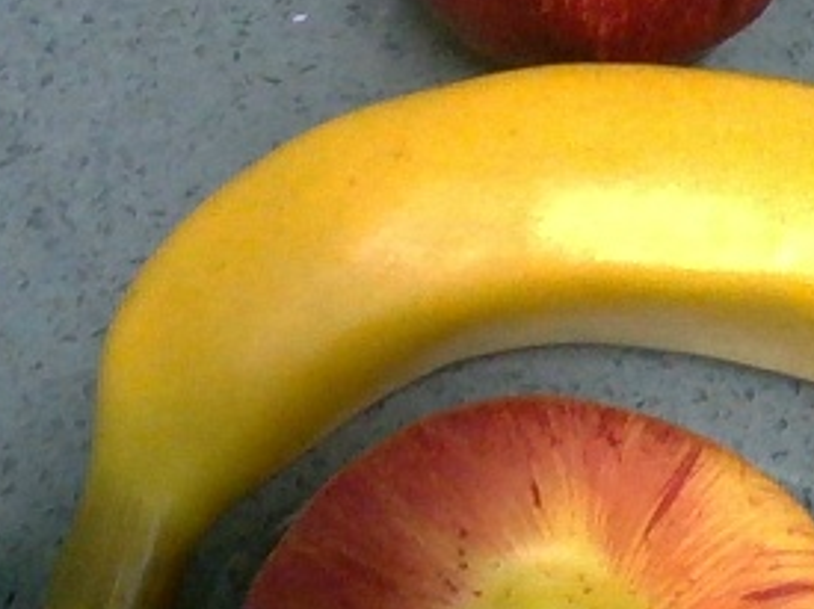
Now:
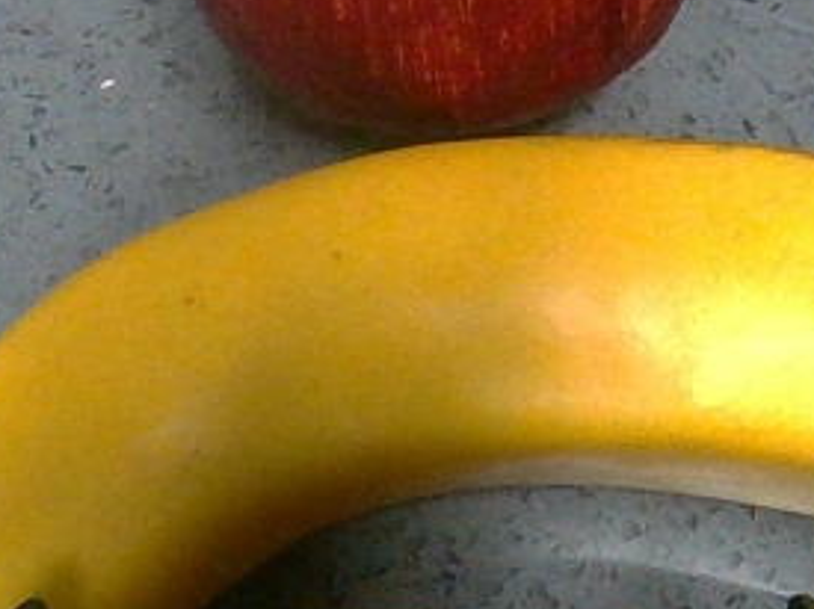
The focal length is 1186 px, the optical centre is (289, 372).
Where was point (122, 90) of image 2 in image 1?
[312, 24]
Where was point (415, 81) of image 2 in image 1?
[573, 19]
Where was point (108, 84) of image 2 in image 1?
[300, 18]
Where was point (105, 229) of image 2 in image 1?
[291, 130]
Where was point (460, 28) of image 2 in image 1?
out of view
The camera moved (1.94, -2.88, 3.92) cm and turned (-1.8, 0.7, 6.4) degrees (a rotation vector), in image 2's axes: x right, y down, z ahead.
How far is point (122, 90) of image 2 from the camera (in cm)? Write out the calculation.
In image 1: (312, 24)
Lens distortion: small
Without the rotation = (312, 24) rotated by (1.8, -0.7, -6.4) degrees = (256, -16)
Parallax in x = 256 - 122 = 134 px
Pixels from centre = 256 - 289 = -33 px
Depth = (focal length × move right - pixels from centre × move ahead) / parallax = (1186 × 1.94 - (-33) × 3.92) / 134 = (2300.84 - (-129.36)) / 134 = 2430.2 / 134 = 18.1 cm
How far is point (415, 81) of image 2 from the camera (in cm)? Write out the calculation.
In image 1: (573, 19)
Lens distortion: small
Without the rotation = (573, 19) rotated by (1.8, -0.7, -6.4) degrees = (517, -50)
Parallax in y = -50 - 81 = -131 px
Pixels from centre = -50 - 372 = -422 px
Depth = (focal length × move down - pixels from centre × move ahead) / parallax = (1186 × (-2.88) - (-422) × 3.92) / (-131) = (-3415.68 - (-1654.24)) / (-131) = -1761.44 / (-131) = 13.4 cm
